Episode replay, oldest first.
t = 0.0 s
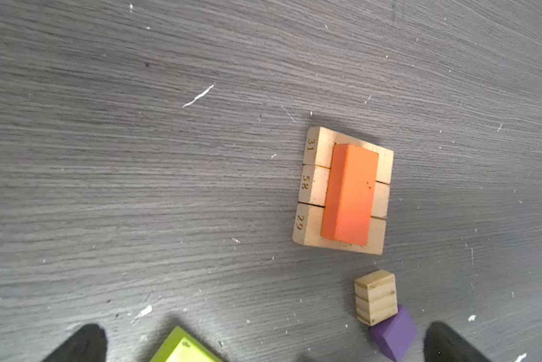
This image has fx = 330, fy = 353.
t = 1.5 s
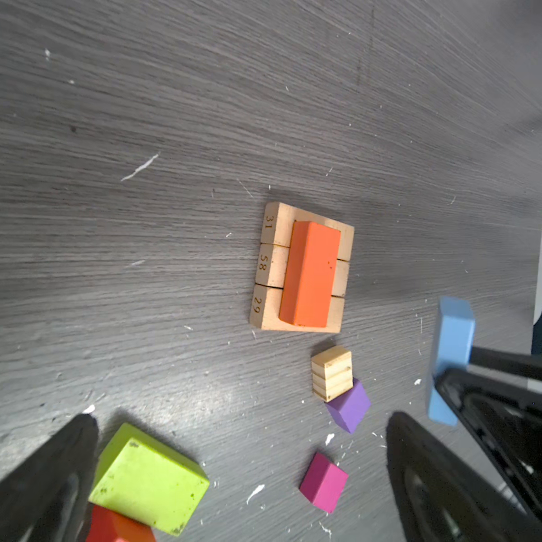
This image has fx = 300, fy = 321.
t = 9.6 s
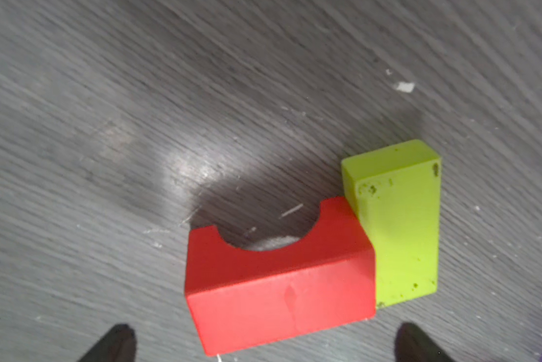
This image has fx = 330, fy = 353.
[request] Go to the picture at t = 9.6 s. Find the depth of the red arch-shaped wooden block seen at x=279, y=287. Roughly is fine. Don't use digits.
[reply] One hundred millimetres.
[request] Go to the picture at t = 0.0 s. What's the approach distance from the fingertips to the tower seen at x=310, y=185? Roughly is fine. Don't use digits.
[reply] One hundred twenty-eight millimetres.
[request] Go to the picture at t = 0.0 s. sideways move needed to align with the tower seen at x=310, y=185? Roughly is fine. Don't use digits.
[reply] Thirty-eight millimetres right.
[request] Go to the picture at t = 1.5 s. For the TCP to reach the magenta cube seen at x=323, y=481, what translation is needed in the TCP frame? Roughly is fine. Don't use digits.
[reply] Sixty-eight millimetres right, then one hundred fifty-four millimetres down, then seventy-two millimetres forward.
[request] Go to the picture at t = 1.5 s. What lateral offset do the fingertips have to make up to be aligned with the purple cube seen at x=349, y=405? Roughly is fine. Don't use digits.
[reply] Ninety-one millimetres right.
